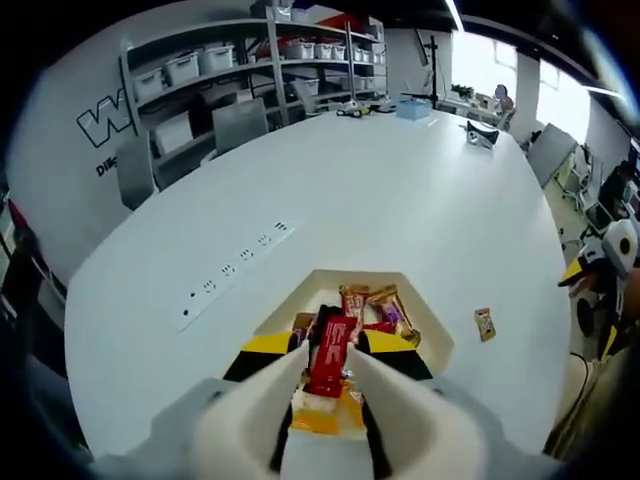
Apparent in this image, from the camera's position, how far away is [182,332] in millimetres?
236

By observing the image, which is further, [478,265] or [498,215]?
[498,215]

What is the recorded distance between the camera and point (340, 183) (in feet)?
1.55

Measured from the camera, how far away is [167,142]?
130.1 cm

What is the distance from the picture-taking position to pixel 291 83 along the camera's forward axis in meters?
1.56

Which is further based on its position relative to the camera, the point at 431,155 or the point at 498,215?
the point at 431,155

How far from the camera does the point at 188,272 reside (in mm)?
319

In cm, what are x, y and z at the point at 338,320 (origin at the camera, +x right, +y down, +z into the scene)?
(1.5, 8.8, 21.6)

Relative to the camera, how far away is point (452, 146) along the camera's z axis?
65.0cm

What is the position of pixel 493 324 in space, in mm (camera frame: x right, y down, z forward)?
(231, 116, 202)

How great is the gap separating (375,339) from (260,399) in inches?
2.41

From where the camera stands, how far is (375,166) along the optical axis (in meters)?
0.53

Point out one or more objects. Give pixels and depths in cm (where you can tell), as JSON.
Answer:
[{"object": "worktop", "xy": [400, 190], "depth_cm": 43.6}, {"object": "red bar", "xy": [330, 354], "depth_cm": 18.6}, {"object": "grey wall", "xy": [69, 150]}]

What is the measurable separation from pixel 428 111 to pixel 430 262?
129.6 centimetres

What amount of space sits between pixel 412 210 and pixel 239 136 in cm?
156.7

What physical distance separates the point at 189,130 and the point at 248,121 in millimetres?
670

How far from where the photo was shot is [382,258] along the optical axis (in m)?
0.31

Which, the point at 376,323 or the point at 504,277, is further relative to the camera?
the point at 504,277
